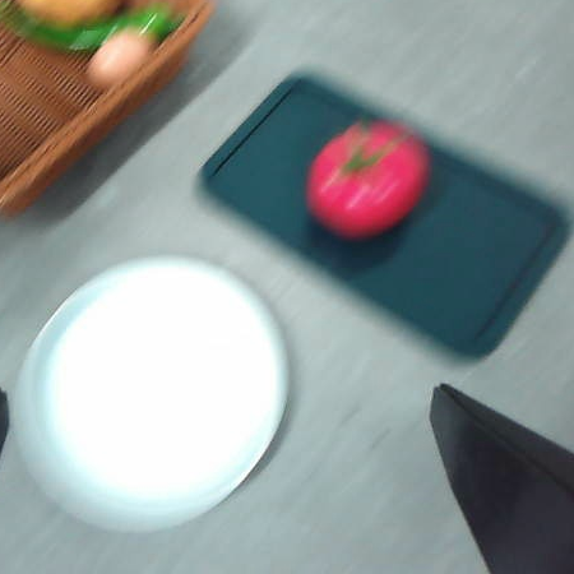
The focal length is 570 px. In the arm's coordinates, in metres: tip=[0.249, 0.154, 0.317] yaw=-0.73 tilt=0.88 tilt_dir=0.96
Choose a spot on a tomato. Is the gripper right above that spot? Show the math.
Tomato: at (369, 172)
Spot straight below the gripper: (280, 524)
Gap right in the picture ≈ 0.075 m
Gap up in the picture ≈ 0.219 m
Picture right, in the arm's axes = (cos(yaw), sin(yaw)) = (cos(-0.73), sin(-0.73)) = (0.745, -0.667)
Picture up, in the arm's axes = (-sin(yaw), cos(yaw)) = (0.667, 0.745)
Move = gap right × picture right + gap up × picture up = 0.075 × (0.745, -0.667) + 0.219 × (0.667, 0.745) = (0.202, 0.113) m
Target = tip + move = (0.249, 0.154) + (0.202, 0.113) = (0.451, 0.267) m
Length of the move = √(0.202² + 0.113²) = 0.231 m
Lined up (within 0.02 m)? 0.231 ≥ 0.02, so no
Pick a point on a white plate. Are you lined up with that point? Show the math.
White plate: at (151, 394)
Spot straight below the gripper: (280, 524)
Gap right in the picture ≈ -0.089 m
Gap up in the picture ≈ 0.085 m
Picture right, in the arm's axes = (cos(yaw), sin(yaw)) = (cos(-0.73), sin(-0.73)) = (0.745, -0.667)
Picture up, in the arm's axes = (-sin(yaw), cos(yaw)) = (0.667, 0.745)
Move = gap right × picture right + gap up × picture up = -0.089 × (0.745, -0.667) + 0.085 × (0.667, 0.745) = (-0.010, 0.123) m
Target = tip + move = (0.249, 0.154) + (-0.010, 0.123) = (0.239, 0.277) m
Length of the move = √((-0.010)² + 0.123²) = 0.123 m
Lined up (within 0.02 m)? 0.123 ≥ 0.02, so no
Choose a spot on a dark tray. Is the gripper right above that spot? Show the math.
Dark tray: at (457, 271)
Spot straight below the gripper: (280, 524)
Gap right in the picture ≈ 0.141 m
Gap up in the picture ≈ 0.171 m
Picture right, in the arm's axes = (cos(yaw), sin(yaw)) = (cos(-0.73), sin(-0.73)) = (0.745, -0.667)
Picture up, in the arm's axes = (-sin(yaw), cos(yaw)) = (0.667, 0.745)
Move = gap right × picture right + gap up × picture up = 0.141 × (0.745, -0.667) + 0.171 × (0.667, 0.745) = (0.219, 0.033) m
Target = tip + move = (0.249, 0.154) + (0.219, 0.033) = (0.468, 0.187) m
Length of the move = √(0.219² + 0.033²) = 0.221 m
Lined up (within 0.02 m)? 0.221 ≥ 0.02, so no
